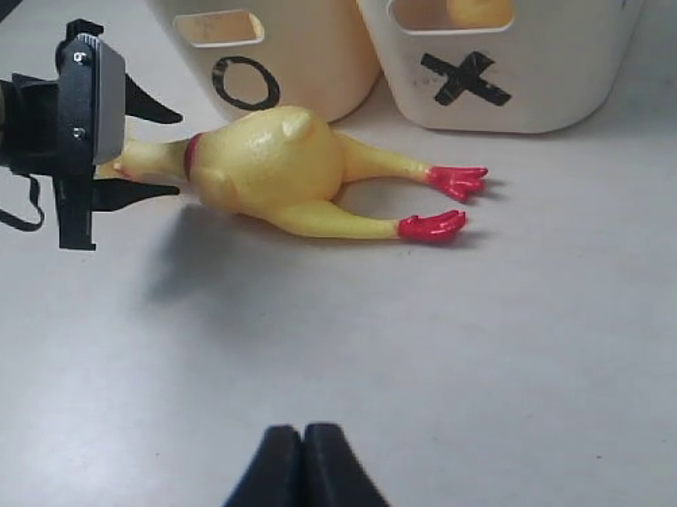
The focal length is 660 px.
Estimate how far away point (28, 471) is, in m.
0.456
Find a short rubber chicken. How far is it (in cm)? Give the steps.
Position in the image: (275, 165)
Opposite edges: (277, 226), (311, 112)
Size in pixels = √((311 - 277)² + (226 - 112)²) = 119 px
Actual size ≈ 8.4 cm
Distance from the camera = focal length · actual size / size in pixels = 660 · 8.4 / 119 = 46.6 cm
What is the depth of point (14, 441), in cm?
47.9
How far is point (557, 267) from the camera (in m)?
0.402
